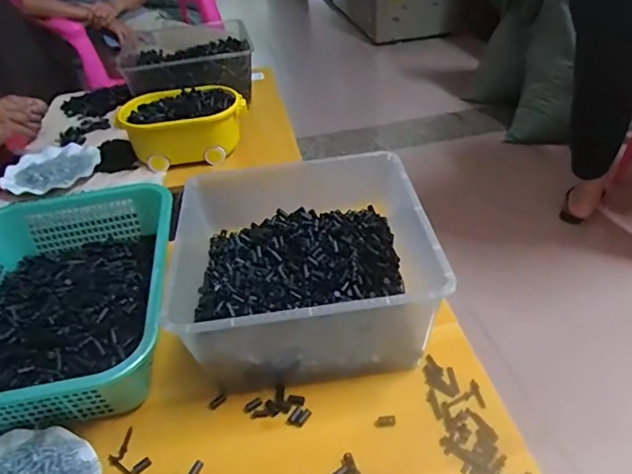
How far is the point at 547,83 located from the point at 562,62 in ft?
0.280

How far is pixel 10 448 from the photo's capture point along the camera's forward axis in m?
0.547

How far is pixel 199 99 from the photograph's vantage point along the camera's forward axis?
104.7cm

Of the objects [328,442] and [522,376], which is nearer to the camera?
[328,442]

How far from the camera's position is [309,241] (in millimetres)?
723

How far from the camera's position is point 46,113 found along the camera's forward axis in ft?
3.876

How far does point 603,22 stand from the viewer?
4.100 ft

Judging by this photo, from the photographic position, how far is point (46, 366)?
0.583m

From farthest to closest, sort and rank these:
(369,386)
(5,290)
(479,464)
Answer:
(5,290) > (369,386) > (479,464)

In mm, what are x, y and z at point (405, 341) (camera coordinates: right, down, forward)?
(104, 121, 608)

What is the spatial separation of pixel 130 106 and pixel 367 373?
0.736 meters

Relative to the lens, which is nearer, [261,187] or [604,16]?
[261,187]

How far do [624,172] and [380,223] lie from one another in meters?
1.333

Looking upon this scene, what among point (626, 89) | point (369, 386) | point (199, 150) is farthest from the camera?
point (626, 89)

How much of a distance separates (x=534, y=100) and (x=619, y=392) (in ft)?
3.605

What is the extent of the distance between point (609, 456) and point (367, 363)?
2.639 ft

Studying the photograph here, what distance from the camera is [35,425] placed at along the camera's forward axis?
1.850 feet

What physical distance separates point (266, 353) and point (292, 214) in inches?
9.43

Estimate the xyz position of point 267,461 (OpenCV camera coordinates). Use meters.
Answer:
(-0.050, 0.230, 0.536)

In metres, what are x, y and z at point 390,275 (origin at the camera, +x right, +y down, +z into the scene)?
(0.100, 0.052, 0.700)

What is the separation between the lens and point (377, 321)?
2.005 feet

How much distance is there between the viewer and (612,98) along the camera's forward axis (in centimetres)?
133.5

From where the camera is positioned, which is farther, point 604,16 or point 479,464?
point 604,16
